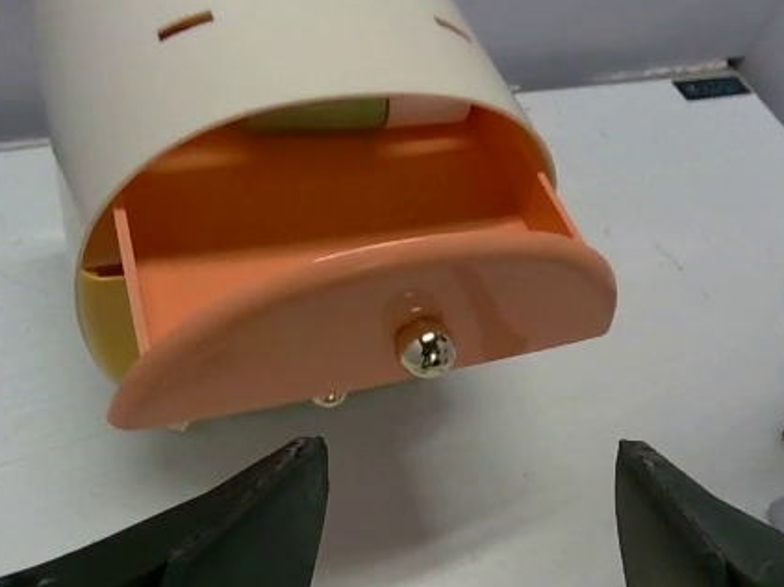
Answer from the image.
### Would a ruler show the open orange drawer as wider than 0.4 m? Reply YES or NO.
NO

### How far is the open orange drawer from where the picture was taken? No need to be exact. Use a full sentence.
Looking through the camera, the open orange drawer is about 0.24 m away.

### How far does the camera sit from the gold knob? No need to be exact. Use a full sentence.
The range from the camera to the gold knob is 0.27 m.

